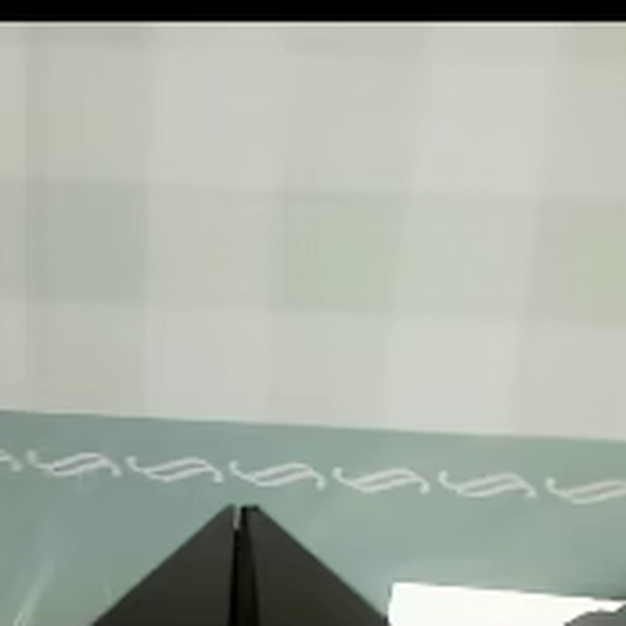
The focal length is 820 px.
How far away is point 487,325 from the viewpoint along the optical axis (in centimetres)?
28.4

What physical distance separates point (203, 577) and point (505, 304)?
0.167 m

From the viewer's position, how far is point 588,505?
1.001ft

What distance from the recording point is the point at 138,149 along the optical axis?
26.3 cm

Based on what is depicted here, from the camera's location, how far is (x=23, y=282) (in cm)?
27.3

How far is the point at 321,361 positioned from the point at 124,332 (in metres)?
0.069

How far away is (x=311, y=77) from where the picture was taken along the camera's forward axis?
0.850ft

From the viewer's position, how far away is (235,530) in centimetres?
17.4

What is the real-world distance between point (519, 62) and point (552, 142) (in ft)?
0.085

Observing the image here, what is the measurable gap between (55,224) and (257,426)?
0.098 metres

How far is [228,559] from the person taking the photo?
0.519 feet

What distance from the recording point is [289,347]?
28.3cm

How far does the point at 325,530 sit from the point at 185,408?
71 mm

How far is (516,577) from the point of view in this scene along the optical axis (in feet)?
1.028

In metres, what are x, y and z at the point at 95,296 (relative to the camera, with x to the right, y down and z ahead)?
(-0.074, -0.006, 0.275)

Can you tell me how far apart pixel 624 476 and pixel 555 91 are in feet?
0.445

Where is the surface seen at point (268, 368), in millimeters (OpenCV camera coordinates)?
(-16, 19, 285)

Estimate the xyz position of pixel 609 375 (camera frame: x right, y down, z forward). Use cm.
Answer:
(10.0, 2.2, 29.0)
